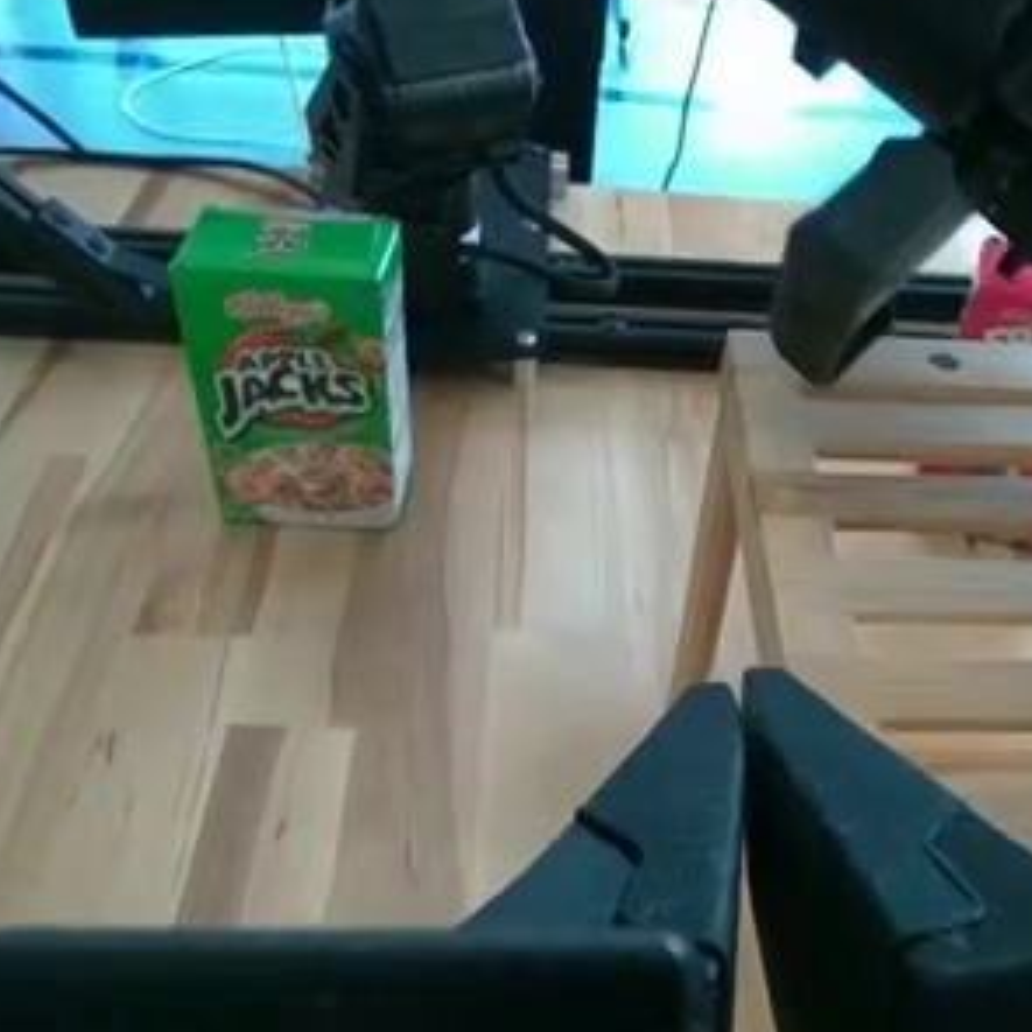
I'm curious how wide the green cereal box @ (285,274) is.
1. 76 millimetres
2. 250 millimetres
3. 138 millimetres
1.
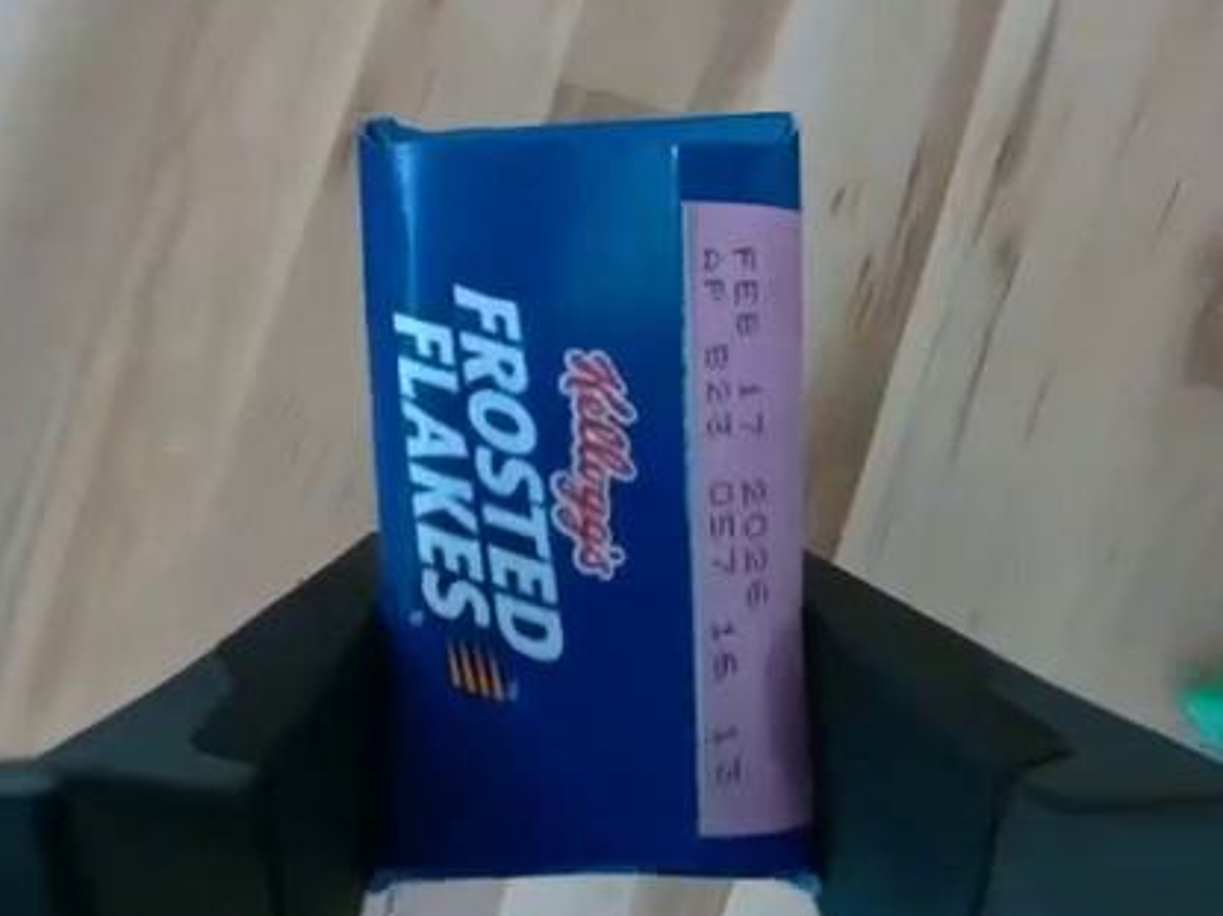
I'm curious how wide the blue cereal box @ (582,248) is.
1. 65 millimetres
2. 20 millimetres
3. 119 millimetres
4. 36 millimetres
4.
